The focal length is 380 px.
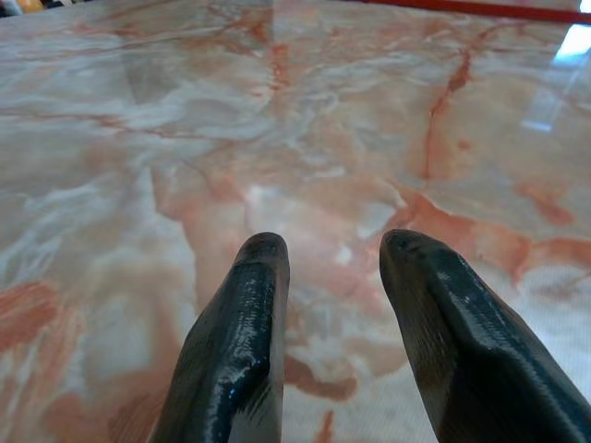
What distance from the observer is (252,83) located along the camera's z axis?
1.259 ft

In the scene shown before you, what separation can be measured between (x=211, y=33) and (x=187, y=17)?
0.389 feet

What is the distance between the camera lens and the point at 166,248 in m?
0.200

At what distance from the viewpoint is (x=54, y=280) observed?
184mm

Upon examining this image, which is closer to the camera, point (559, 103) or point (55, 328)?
point (55, 328)

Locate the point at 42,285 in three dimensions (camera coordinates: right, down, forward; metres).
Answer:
(-0.125, 0.034, 0.182)

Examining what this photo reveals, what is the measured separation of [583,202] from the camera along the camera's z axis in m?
0.227

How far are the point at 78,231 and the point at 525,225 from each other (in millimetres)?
257

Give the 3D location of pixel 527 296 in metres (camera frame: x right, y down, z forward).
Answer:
(0.109, 0.037, 0.173)

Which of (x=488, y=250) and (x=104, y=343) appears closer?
(x=104, y=343)

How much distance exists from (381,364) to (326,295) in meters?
0.040

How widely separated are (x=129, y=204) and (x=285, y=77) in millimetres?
238

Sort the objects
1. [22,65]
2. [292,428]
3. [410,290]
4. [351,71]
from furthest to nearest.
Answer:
[22,65] → [351,71] → [292,428] → [410,290]

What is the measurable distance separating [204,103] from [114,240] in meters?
0.184

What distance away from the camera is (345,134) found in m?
0.296

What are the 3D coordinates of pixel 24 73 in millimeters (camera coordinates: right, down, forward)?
(-309, -165, 423)

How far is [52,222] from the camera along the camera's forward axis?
0.218 metres

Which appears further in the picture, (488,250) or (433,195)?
(433,195)

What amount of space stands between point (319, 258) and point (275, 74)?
27.8 centimetres

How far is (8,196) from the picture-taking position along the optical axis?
0.240 m

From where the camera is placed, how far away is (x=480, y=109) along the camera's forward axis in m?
0.329

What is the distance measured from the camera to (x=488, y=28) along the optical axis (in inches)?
21.45

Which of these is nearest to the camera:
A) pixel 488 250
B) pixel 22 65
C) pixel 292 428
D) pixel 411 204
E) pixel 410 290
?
pixel 410 290
